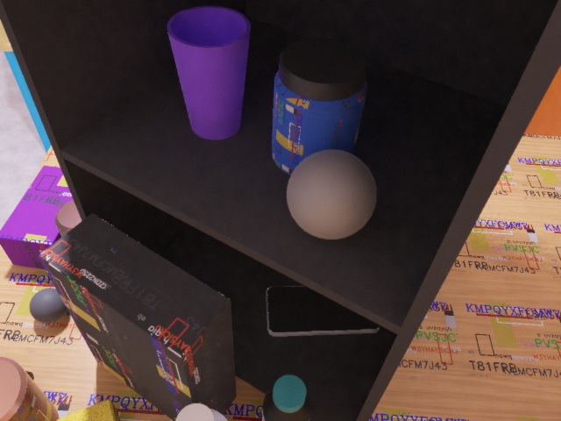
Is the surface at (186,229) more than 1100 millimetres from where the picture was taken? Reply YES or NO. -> NO
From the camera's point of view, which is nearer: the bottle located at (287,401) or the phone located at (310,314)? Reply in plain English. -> Going with the bottle.
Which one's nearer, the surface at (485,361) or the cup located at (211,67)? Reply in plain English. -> Going with the cup located at (211,67).
